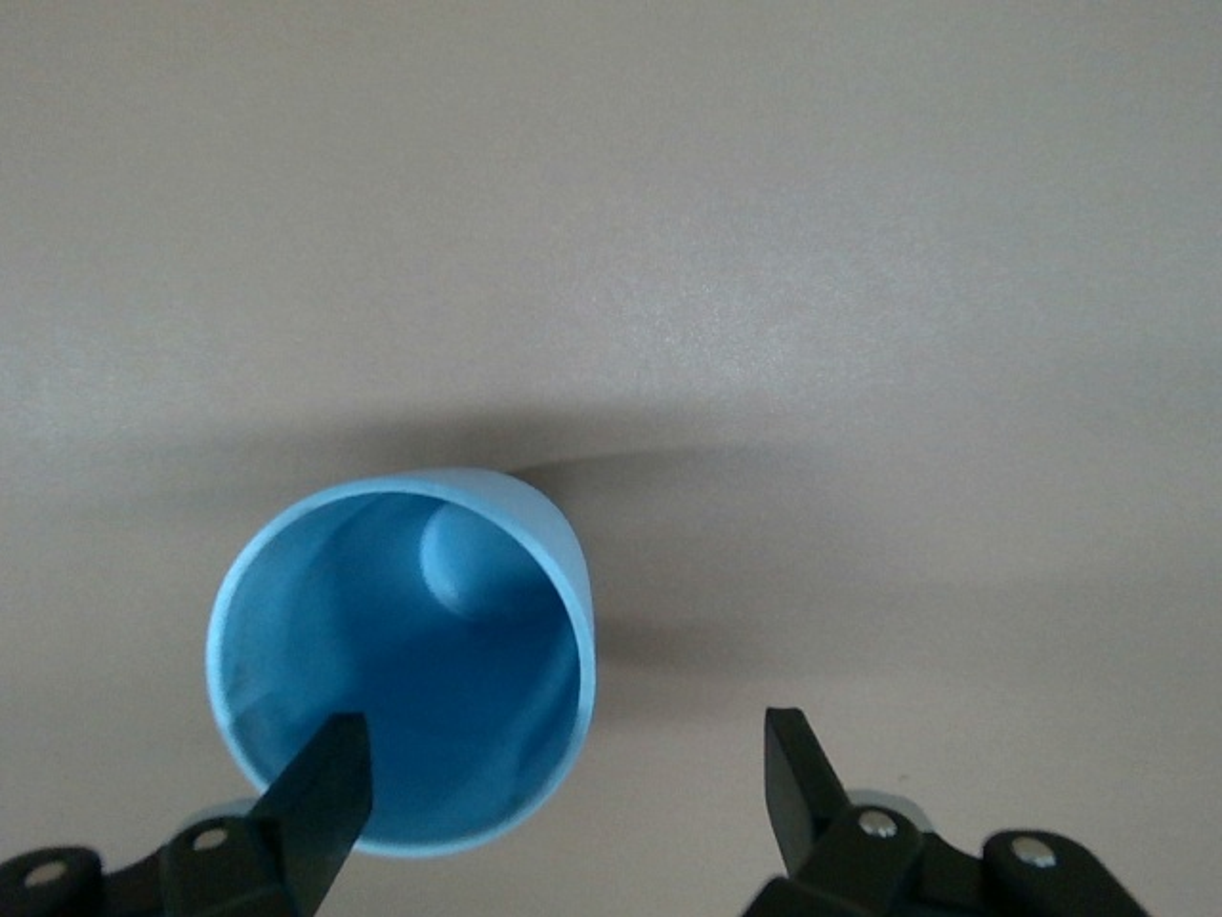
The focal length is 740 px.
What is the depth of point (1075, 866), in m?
0.095
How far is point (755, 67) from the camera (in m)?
0.237
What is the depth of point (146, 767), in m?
0.262
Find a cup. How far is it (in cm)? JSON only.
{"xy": [417, 600], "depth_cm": 24.8}
